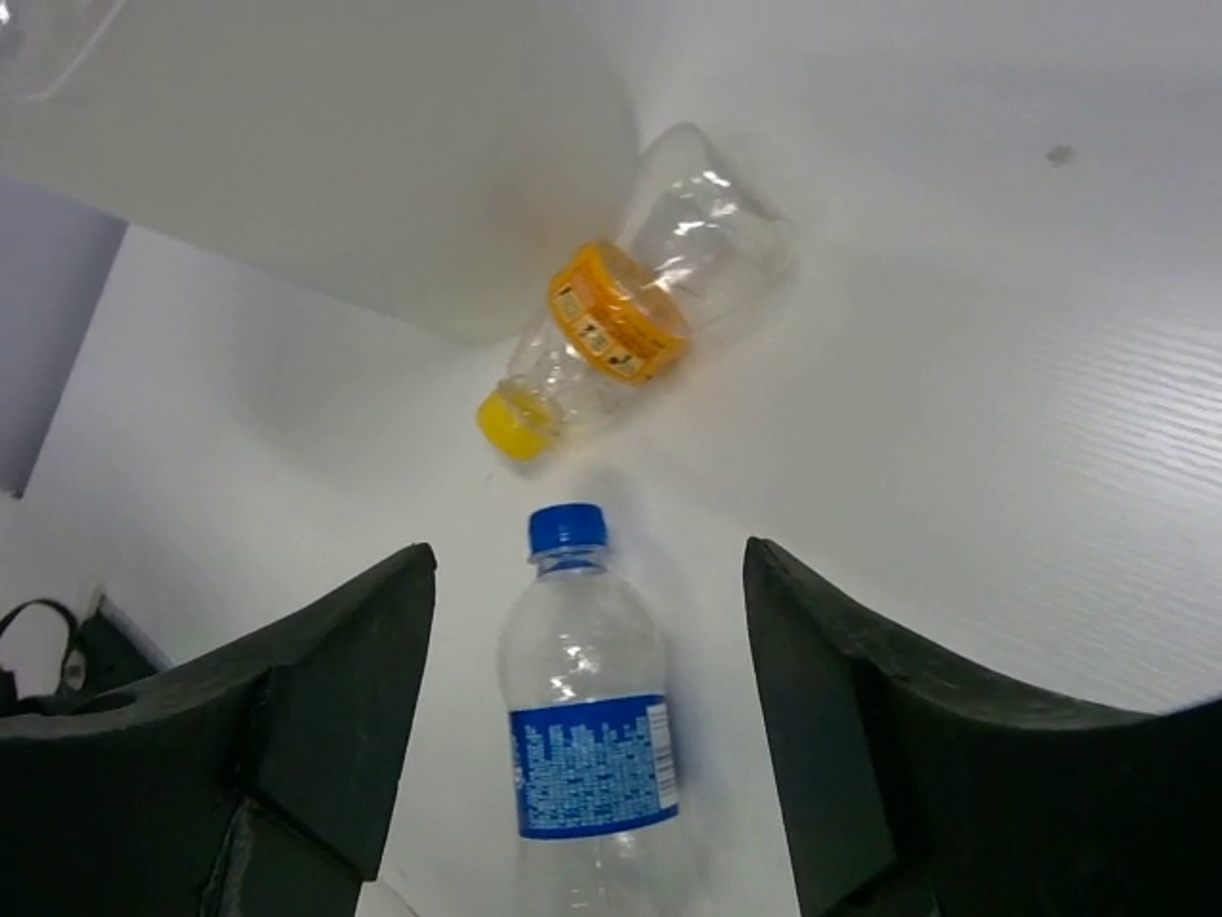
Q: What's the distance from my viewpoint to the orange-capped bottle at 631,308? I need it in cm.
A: 27.1 cm
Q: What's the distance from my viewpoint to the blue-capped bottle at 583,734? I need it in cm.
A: 24.2 cm
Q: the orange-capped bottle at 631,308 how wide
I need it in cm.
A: 5.4 cm
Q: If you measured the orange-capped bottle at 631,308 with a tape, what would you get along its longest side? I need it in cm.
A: 14.0 cm
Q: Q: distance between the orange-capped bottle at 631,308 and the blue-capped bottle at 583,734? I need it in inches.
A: 5.8 in
